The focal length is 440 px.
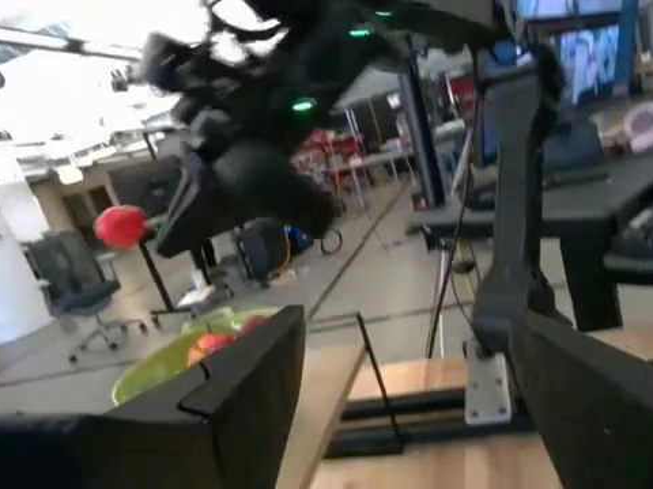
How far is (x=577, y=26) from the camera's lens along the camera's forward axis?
83.5cm

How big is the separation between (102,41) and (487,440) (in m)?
4.287

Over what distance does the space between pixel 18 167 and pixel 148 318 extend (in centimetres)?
217.3

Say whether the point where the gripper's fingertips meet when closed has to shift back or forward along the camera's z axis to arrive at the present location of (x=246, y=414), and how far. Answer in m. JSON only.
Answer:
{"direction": "back", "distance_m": 0.037}

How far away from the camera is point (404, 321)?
2779 millimetres

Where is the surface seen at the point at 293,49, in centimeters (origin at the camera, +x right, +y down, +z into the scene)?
(-2.0, -12.0, 27.5)

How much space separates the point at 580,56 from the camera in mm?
867

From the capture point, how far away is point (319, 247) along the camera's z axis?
4.925m

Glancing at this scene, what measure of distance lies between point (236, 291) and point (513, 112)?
4127 millimetres

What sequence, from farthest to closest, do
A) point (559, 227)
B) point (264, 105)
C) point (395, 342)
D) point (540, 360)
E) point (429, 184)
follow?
1. point (395, 342)
2. point (429, 184)
3. point (559, 227)
4. point (264, 105)
5. point (540, 360)

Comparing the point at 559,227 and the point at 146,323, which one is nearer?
the point at 559,227

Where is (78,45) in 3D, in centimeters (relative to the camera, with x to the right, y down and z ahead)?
(-198.2, -160.2, 373.2)

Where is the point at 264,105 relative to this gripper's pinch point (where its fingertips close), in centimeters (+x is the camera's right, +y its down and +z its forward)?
(-5.8, -10.5, 16.5)

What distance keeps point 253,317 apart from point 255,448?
13.54 inches

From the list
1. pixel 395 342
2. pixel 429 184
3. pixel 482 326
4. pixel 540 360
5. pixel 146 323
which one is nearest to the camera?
pixel 540 360

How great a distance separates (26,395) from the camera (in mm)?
3558

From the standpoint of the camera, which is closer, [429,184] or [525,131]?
[525,131]

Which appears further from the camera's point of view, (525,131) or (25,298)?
(25,298)

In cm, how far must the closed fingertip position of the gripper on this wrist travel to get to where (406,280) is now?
329.8

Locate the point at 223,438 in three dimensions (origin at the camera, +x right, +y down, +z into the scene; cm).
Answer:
(-1.4, 2.7, 6.3)

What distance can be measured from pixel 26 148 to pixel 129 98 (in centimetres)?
115.7

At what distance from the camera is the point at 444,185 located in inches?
37.58

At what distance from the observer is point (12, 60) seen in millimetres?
4577

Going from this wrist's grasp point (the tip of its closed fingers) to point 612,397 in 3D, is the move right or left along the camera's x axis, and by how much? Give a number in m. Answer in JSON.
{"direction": "right", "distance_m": 0.024}

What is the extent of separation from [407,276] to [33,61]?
4301 millimetres

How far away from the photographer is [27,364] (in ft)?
14.042

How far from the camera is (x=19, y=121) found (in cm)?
477.4
